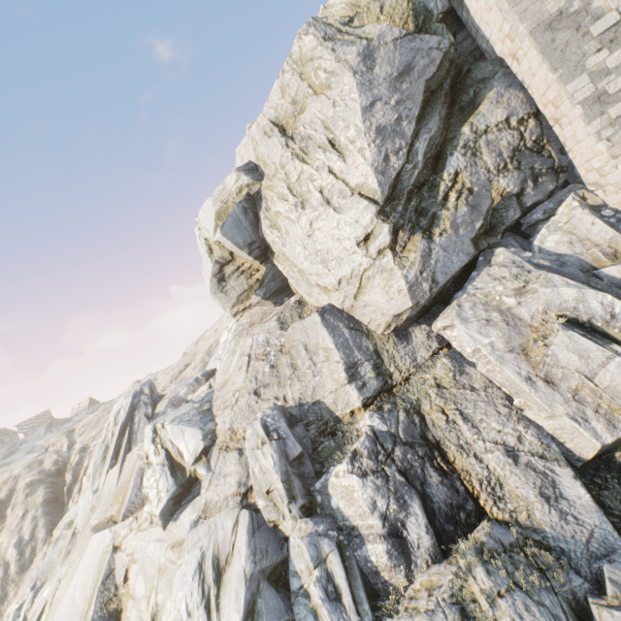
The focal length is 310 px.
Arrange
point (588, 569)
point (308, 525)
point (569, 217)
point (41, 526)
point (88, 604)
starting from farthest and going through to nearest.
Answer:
point (41, 526)
point (88, 604)
point (569, 217)
point (308, 525)
point (588, 569)

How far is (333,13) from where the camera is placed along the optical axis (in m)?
16.6

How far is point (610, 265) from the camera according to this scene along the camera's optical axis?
10609 millimetres

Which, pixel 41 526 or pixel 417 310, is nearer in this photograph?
pixel 417 310

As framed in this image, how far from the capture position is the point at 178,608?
1059cm

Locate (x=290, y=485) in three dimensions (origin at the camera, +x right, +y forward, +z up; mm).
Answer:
(-716, 11172, -6302)

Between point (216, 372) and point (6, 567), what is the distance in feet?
67.0

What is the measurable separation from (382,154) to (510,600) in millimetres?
13904

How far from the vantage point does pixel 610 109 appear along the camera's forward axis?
1030cm

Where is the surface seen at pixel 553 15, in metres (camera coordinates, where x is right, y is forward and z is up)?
(8.22, 10.50, 9.99)

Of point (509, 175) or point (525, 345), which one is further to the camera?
point (509, 175)

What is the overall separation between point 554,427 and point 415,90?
13264 mm

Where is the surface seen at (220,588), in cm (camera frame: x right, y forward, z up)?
(-301, 1041, -932)

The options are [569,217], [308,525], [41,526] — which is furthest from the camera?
[41,526]

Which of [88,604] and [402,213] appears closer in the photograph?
[402,213]

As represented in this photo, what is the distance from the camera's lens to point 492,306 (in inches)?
455

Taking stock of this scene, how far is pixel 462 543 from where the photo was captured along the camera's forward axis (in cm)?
828

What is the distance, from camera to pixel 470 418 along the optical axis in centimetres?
1077

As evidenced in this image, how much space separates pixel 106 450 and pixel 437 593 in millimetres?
22114

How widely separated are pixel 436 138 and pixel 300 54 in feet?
26.3

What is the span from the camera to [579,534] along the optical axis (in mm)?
8250

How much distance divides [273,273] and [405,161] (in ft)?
31.3

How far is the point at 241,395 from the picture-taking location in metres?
15.8
